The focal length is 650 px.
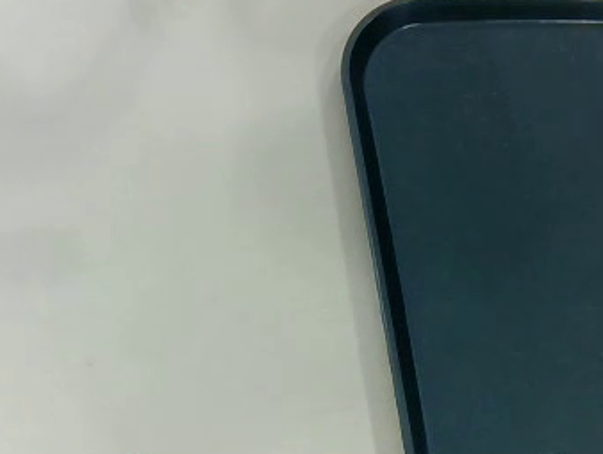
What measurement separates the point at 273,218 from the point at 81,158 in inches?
4.68

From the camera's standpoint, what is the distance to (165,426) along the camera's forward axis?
0.318 meters

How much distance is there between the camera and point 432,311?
336mm

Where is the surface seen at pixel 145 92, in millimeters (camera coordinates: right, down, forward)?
(-93, -81, 373)

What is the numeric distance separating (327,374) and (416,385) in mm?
47

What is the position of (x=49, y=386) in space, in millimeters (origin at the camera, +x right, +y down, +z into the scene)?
(-137, 83, 322)

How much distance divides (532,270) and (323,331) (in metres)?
0.122

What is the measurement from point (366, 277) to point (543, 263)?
10.1 cm

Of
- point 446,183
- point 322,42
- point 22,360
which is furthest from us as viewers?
point 322,42

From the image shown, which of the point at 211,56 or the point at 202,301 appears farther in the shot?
the point at 211,56

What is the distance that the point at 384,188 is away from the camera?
356mm

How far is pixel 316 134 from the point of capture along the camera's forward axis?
367 mm

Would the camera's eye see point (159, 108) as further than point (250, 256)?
Yes

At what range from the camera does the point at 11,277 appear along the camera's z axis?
1.112 ft

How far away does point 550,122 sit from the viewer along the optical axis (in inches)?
14.63

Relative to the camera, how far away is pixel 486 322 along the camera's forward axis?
33.5 cm

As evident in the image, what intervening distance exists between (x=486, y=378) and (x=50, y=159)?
275mm

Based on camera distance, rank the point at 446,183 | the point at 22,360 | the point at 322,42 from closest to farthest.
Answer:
1. the point at 22,360
2. the point at 446,183
3. the point at 322,42

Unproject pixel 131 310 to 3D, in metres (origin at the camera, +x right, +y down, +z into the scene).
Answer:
(-0.091, 0.043, 0.335)

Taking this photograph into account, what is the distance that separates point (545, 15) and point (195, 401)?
0.324 m

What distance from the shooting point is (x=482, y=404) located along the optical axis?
0.322 metres

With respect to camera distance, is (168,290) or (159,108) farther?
(159,108)

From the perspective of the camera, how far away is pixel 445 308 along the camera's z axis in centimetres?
33.7
